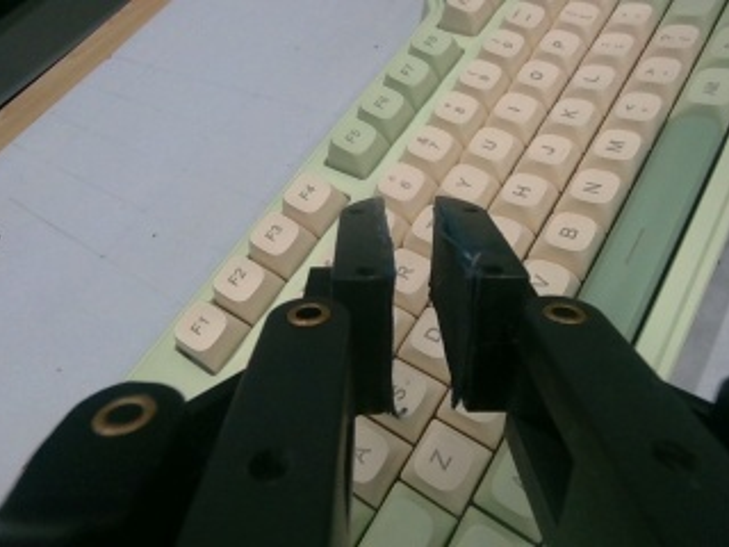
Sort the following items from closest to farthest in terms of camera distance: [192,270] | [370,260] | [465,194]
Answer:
[370,260], [465,194], [192,270]

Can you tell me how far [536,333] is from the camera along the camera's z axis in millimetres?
68

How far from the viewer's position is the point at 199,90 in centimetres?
30.2

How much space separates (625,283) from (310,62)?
22.0cm

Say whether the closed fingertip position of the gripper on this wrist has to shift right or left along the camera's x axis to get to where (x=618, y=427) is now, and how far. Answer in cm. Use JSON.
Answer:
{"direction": "right", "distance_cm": 1.8}

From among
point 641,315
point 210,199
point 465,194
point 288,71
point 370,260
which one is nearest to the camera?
point 370,260

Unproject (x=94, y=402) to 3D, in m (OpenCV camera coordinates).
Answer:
(-0.034, 0.016, 0.063)

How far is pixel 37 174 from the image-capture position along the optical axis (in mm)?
302

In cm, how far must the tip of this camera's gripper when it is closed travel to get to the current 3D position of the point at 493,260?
3.0

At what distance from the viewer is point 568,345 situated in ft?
0.213

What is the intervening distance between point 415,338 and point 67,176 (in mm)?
251

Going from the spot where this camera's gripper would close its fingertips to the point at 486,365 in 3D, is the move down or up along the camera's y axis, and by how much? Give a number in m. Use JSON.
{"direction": "down", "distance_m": 0.019}

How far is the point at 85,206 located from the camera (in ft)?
0.891

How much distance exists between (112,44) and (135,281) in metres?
0.251

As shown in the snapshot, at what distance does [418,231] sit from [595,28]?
11.6 cm

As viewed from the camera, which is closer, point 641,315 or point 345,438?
point 345,438

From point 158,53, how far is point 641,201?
0.323 m

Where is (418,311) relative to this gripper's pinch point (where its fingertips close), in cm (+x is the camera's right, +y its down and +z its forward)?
(0.7, 1.6, 4.1)

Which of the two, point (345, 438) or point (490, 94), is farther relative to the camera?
point (490, 94)

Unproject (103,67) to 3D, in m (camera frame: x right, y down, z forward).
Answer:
(-0.182, -0.145, 0.352)

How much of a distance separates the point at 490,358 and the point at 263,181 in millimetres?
186

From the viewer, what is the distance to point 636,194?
0.148 meters

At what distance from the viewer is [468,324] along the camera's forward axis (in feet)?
0.261

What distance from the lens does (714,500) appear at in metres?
0.042

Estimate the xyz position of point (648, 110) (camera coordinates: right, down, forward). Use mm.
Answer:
(95, -54, 161)

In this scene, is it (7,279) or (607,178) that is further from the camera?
(7,279)

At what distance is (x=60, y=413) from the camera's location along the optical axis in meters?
0.202
